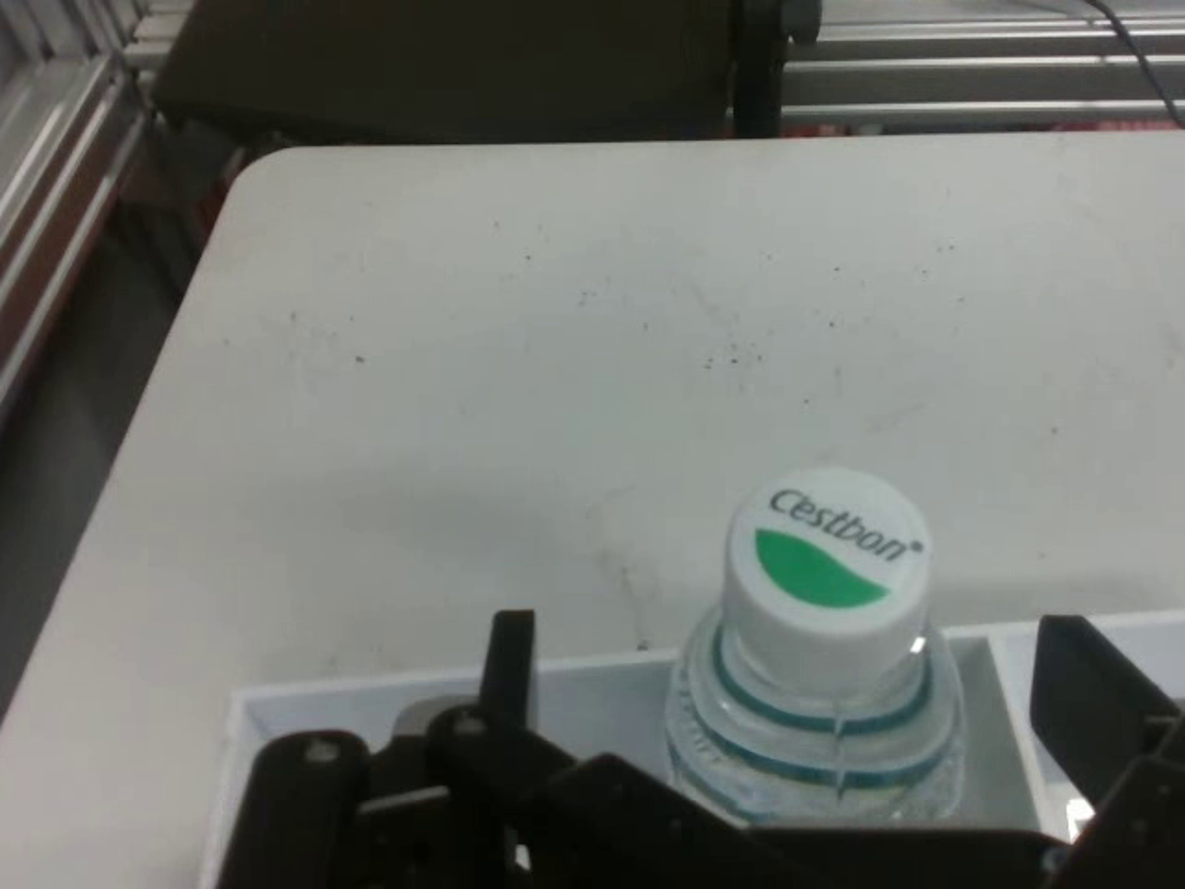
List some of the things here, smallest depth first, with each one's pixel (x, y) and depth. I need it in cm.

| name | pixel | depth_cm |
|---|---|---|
| clear plastic water bottle | [821, 684] | 18.3 |
| white plastic box | [608, 702] | 30.1 |
| black chair | [306, 71] | 61.3 |

